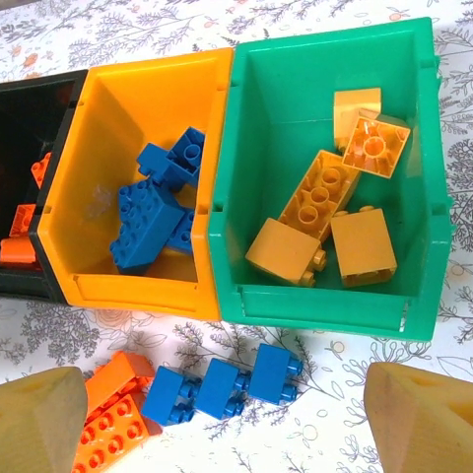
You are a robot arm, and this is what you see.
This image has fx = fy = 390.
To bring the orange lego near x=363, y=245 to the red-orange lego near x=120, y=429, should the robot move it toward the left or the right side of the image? left
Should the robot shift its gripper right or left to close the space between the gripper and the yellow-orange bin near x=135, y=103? left
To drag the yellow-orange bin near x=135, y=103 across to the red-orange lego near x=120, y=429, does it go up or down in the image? down
